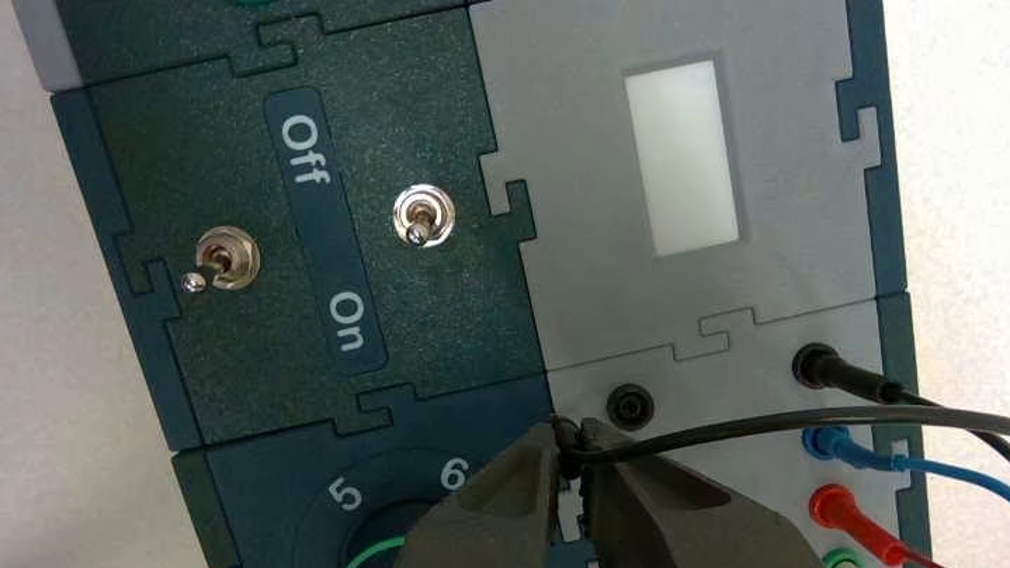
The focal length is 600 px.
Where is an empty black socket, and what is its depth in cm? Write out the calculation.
Position in the image: (631, 407)
Endpoints: (606, 407), (653, 407)
Size in pixels = 653 - 606 = 47 px
True size ≈ 1.4 cm
Depth = focal length * true size / size in pixels = 600 * 1.4 / 47 = 17.9 cm
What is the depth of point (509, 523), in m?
0.084
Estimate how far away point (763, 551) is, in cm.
7.5
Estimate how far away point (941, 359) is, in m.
0.183
